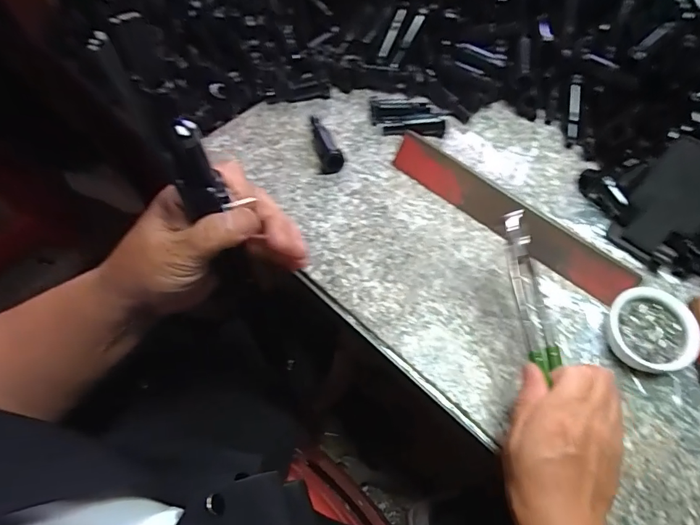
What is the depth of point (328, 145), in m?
0.42
